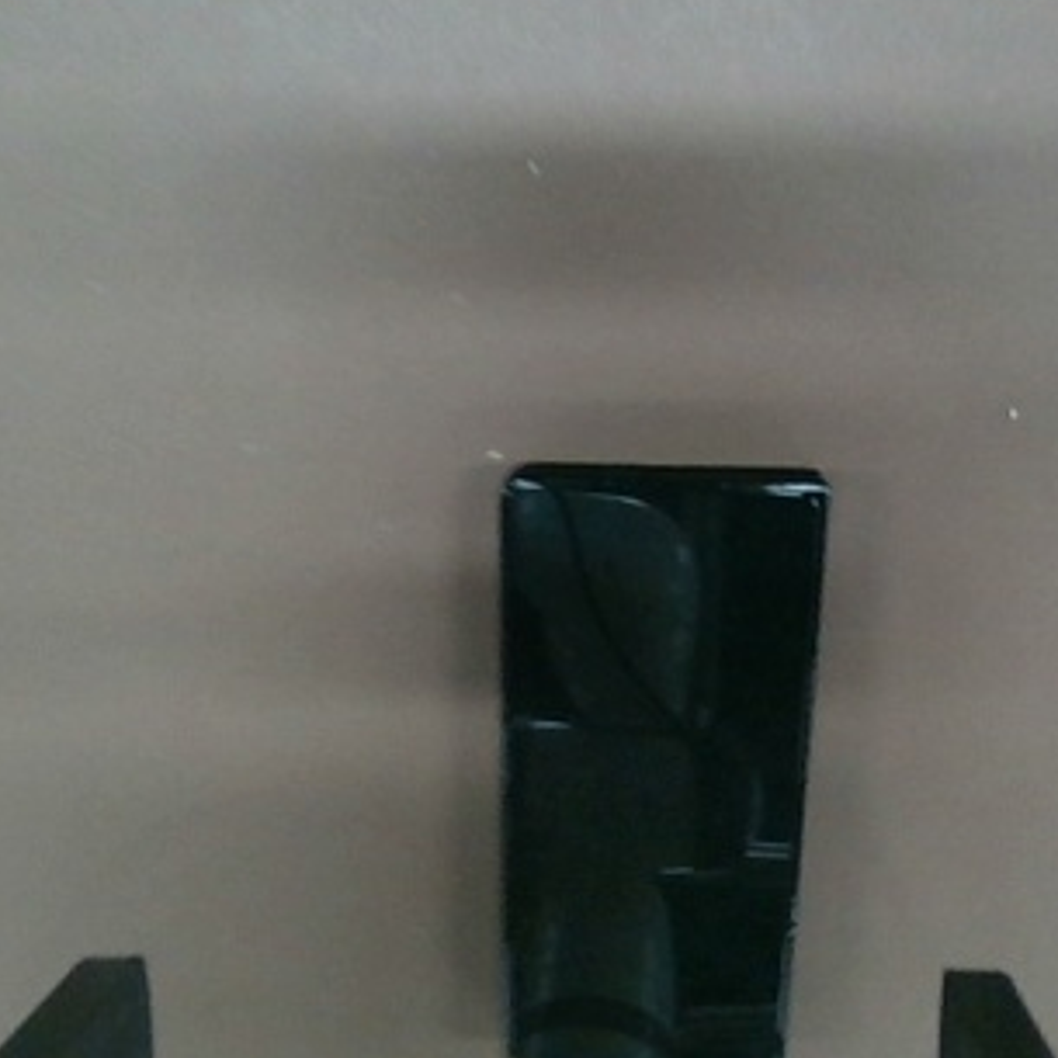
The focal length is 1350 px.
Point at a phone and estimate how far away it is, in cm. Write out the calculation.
Location: (664, 761)
Opposite edges: (505, 766), (806, 773)
Size in pixels = √((806 − 505)² + (773 − 766)²) = 301 px
Real size ≈ 6.9 cm
Depth = focal length × real size / size in pixels = 1350 × 6.9 / 301 = 30.9 cm
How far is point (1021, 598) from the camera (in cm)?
30.7
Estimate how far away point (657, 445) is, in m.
0.294
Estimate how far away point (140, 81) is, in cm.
26.6
